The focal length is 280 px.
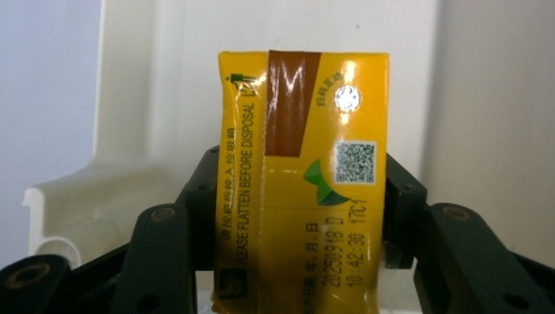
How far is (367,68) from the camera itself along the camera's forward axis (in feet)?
0.237

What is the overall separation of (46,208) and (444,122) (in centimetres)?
19.6

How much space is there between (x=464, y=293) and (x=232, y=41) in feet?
0.549

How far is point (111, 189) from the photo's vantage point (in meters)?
0.129

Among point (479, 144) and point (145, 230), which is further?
point (479, 144)

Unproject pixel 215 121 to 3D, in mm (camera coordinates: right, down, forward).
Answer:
(-37, -22, 174)

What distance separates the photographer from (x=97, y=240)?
4.20 inches

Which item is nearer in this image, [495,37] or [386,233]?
[386,233]

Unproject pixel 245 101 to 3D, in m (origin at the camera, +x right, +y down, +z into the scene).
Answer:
(-0.008, -0.014, 0.073)

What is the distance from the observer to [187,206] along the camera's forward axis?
0.076 meters

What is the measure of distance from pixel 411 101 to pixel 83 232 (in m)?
0.177

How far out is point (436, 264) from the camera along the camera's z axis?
6.7 centimetres

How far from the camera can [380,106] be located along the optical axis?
2.85 inches

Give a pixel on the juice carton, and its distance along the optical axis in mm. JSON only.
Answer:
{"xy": [301, 177], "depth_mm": 72}

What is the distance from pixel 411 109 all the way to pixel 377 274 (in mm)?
127

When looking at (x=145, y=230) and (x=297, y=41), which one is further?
(x=297, y=41)

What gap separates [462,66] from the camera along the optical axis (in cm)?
16.5

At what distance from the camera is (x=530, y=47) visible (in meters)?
0.164
